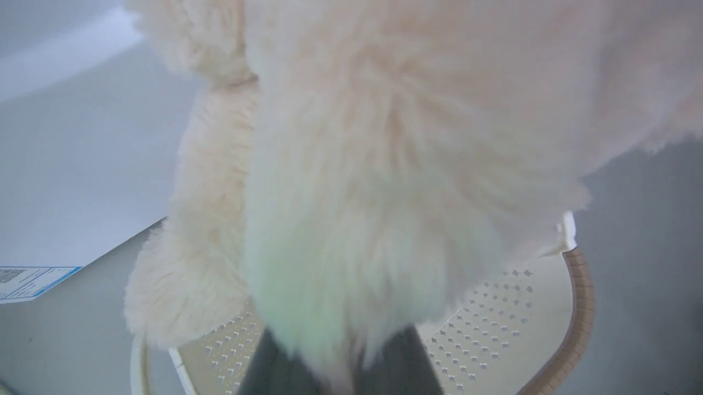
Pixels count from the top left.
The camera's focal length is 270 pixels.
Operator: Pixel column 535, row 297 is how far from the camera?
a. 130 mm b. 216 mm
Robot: b
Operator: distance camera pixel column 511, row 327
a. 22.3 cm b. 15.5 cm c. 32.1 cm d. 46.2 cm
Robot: a
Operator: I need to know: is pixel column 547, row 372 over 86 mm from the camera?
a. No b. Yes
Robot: b
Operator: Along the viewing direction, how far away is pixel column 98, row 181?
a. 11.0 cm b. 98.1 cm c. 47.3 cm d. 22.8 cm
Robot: d
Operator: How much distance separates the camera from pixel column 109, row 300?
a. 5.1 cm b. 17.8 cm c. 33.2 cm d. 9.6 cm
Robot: c
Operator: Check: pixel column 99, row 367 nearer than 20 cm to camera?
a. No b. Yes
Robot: a
